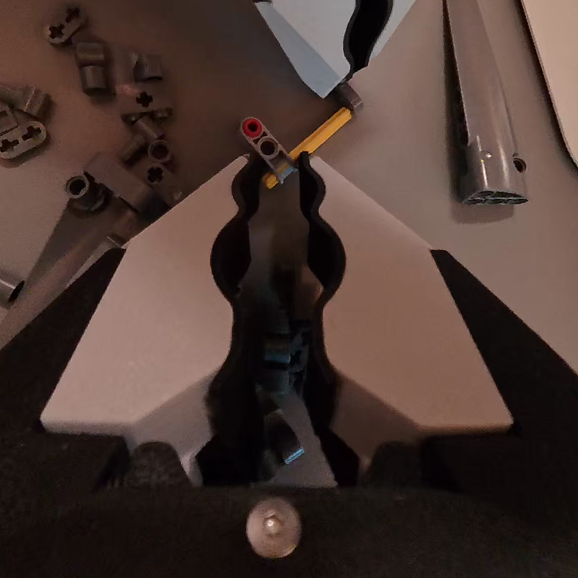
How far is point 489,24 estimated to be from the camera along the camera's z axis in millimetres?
165

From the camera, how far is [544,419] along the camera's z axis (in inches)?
2.73

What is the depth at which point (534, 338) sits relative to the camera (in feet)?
0.261

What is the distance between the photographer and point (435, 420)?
6.9cm

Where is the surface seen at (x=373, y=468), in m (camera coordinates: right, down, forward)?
(0.010, 0.021, 0.063)

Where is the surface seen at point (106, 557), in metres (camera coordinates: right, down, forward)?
(-0.018, 0.026, 0.053)

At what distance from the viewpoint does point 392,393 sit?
0.072 metres

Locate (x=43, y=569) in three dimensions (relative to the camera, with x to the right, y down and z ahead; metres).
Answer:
(-0.024, 0.027, 0.052)

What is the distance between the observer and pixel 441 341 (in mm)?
79

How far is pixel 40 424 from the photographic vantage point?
0.220 ft

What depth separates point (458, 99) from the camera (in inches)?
6.35

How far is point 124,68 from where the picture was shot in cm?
14.0
